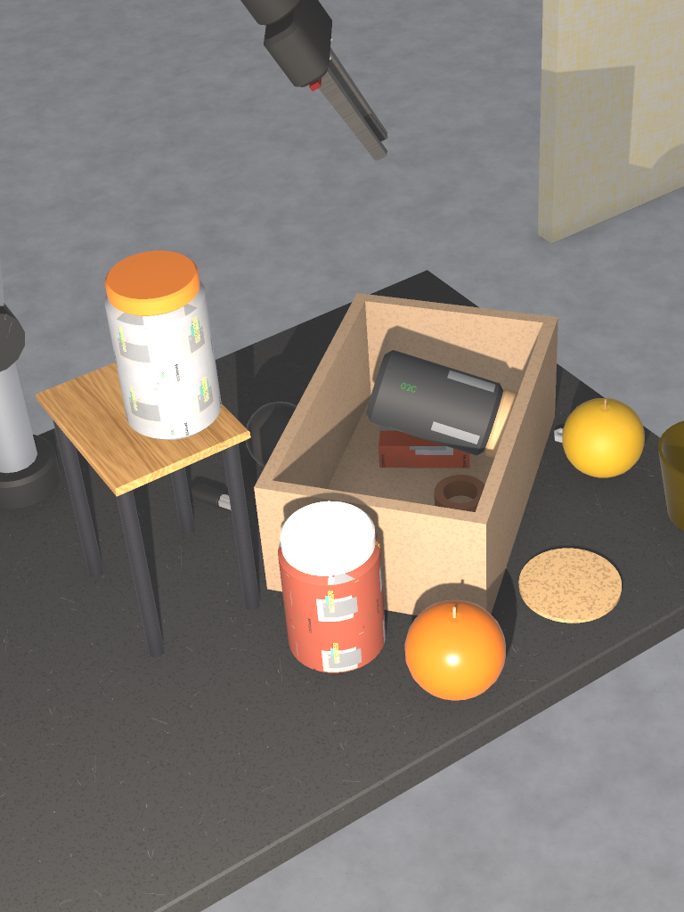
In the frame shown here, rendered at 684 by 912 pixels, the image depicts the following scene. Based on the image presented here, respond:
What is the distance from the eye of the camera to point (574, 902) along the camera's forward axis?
1.870m

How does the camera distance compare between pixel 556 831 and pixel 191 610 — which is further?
pixel 556 831

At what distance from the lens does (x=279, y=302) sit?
2928 mm

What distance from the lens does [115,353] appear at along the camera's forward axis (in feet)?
3.856

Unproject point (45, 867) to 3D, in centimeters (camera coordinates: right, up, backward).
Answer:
(-22.2, -30.9, -114.5)

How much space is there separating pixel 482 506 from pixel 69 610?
1.265 ft

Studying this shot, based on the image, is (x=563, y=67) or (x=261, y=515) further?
(x=563, y=67)

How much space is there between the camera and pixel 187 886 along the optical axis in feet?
3.691

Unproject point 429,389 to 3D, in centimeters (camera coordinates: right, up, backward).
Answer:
(8.0, 6.1, -139.7)

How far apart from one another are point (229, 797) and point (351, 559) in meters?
0.207

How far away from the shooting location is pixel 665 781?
2002mm

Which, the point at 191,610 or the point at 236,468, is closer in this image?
the point at 236,468

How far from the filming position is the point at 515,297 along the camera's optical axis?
2.889 m

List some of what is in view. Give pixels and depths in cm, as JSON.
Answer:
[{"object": "coaster", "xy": [570, 585], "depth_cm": 133.5}]

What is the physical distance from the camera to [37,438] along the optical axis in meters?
1.492

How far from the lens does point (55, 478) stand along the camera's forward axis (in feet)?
4.845

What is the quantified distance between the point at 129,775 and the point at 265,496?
255 millimetres

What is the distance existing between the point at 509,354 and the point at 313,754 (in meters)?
0.467
